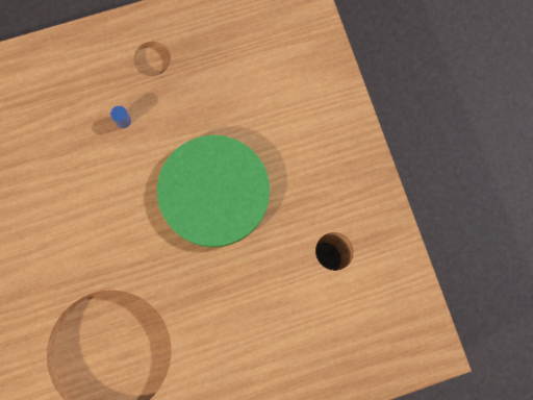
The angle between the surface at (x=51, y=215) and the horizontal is 0°.
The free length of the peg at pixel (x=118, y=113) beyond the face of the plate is 1.0cm.
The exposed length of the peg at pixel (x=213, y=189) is 0.6cm.
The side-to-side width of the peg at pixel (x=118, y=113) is 0.6cm.
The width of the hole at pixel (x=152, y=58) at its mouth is 1.5cm.
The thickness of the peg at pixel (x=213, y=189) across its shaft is 4.4cm.
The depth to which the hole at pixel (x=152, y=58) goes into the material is 0.4cm.
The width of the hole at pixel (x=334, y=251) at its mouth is 1.5cm.
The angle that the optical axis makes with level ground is 80°.
